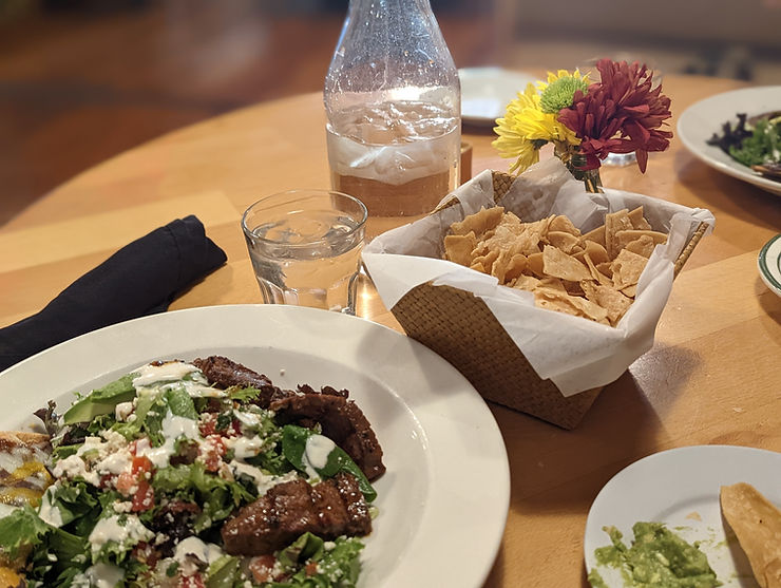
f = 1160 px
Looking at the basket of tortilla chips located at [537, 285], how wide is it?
Probably around 190 mm.
